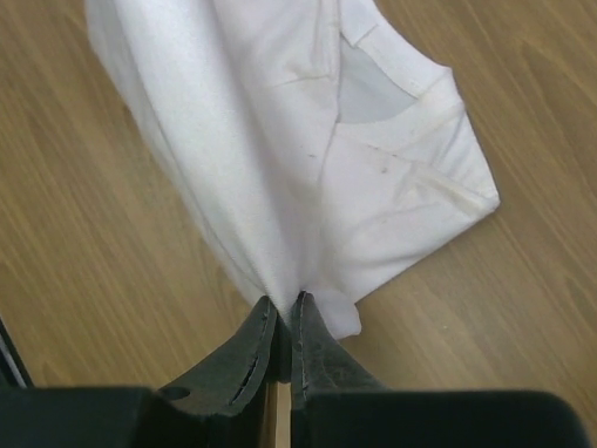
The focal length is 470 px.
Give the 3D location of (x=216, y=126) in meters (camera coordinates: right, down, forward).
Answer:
(-0.026, -0.031, 0.149)

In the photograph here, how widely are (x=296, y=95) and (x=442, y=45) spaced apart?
11.5cm

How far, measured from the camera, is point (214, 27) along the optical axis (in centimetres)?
15.5

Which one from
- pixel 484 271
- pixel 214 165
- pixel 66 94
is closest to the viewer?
pixel 214 165

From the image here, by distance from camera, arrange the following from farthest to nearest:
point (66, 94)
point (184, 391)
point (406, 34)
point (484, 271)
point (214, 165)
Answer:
point (66, 94), point (406, 34), point (484, 271), point (214, 165), point (184, 391)

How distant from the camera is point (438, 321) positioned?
33.0 cm

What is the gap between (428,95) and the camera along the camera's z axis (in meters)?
0.339

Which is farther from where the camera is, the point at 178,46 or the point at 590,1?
the point at 590,1

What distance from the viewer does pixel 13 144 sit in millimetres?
398

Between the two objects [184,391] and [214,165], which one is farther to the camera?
[214,165]

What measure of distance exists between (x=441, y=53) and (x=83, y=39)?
0.957 feet

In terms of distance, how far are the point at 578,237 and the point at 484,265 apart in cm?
6.7

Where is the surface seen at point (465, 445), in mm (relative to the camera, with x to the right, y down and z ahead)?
(11, 15, 30)

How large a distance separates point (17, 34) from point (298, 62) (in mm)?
252

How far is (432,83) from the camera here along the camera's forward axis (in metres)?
0.340

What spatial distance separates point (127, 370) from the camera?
36.5 centimetres

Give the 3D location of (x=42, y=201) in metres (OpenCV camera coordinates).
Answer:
(-0.214, -0.019, 0.389)

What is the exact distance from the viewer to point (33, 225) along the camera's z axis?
389 mm

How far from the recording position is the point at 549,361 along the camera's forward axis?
31.6 centimetres

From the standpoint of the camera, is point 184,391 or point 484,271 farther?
point 484,271

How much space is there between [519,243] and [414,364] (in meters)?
0.114

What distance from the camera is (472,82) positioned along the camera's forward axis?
34.1cm

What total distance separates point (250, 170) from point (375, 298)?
0.215 meters
